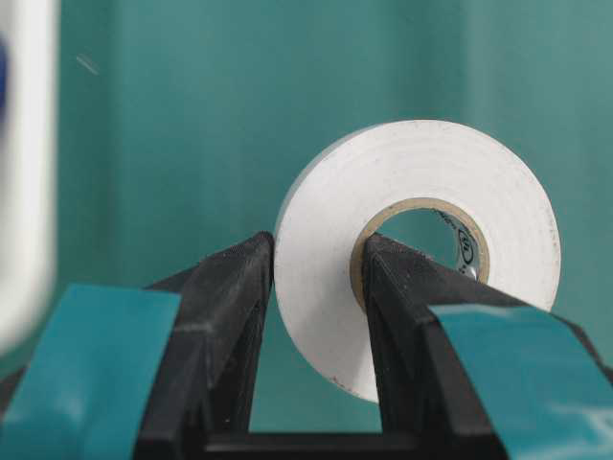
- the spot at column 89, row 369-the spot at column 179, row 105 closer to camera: the spot at column 89, row 369
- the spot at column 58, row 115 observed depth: 10 inches
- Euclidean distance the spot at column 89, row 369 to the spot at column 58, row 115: 8 inches
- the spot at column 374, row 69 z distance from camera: 10 inches
